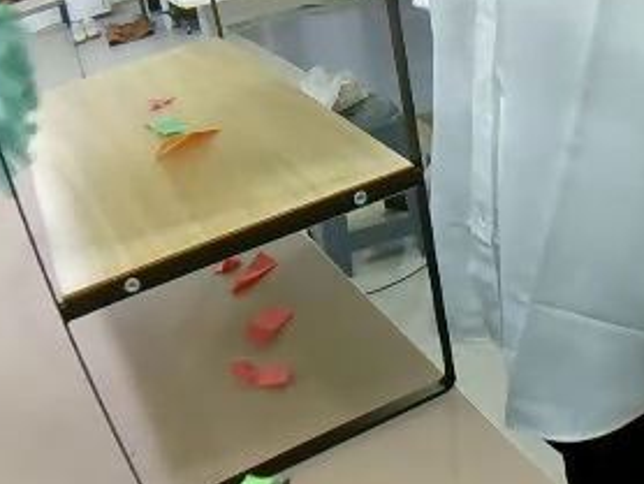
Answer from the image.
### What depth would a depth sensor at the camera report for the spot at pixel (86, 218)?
475 mm

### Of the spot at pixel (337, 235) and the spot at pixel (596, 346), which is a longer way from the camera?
the spot at pixel (337, 235)

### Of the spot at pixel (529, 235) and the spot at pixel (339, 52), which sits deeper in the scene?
the spot at pixel (339, 52)

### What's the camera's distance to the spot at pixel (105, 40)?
5527 mm

